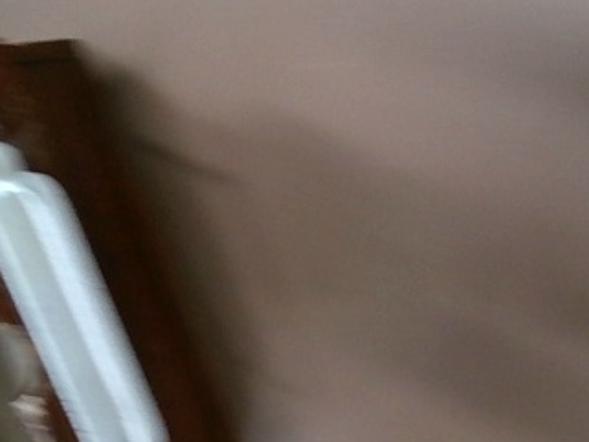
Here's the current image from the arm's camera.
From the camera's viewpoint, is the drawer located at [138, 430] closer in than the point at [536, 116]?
no
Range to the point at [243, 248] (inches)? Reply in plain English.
The range from the camera to the point at [243, 248] is 20.6 in.
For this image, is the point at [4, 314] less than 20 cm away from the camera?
no
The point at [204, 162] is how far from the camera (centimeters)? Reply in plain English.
The range from the camera to the point at [204, 162] is 51.5 cm.
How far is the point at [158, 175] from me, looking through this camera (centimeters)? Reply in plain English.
The point at [158, 175] has a depth from the camera of 54.2 cm.
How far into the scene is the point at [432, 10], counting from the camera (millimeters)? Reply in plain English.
The point at [432, 10] has a depth from the camera of 391 mm.
